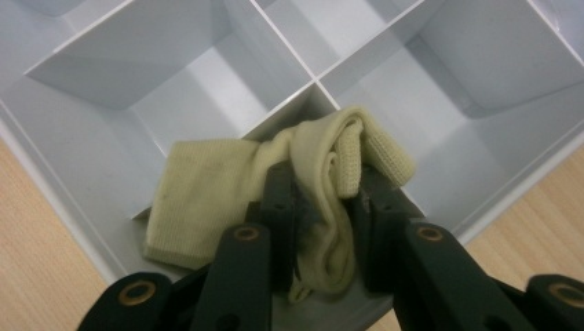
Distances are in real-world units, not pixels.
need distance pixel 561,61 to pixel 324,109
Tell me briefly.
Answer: Straight line: 3.6in.
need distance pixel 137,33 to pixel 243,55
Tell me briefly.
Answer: Straight line: 2.1in.
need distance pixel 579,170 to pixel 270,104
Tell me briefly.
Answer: Straight line: 6.6in.
